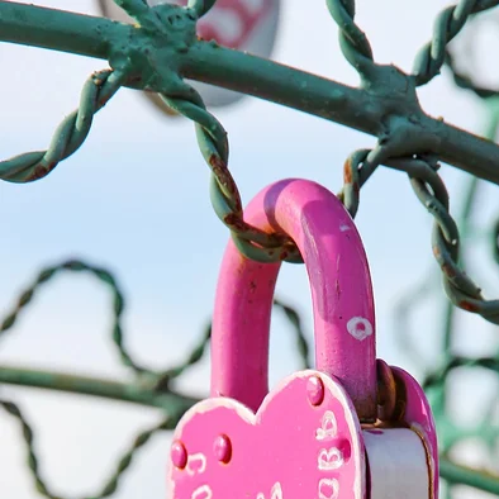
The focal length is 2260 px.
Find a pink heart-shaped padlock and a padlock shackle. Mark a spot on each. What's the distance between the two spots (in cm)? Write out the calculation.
Pink heart-shaped padlock: pixel (303, 469), depth ≈ 50.7 cm
Padlock shackle: pixel (327, 291), depth ≈ 52.2 cm
Difference in the image plane ≈ 4.1 cm
Depth difference = 52.2 - 50.7 = 1.5 cm
Distance = √(difference in the image plane² + depth difference²) = √(4.1² + 1.5²) = 4.4 cm
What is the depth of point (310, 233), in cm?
52.6
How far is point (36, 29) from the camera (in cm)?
52.8
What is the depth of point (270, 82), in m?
0.565
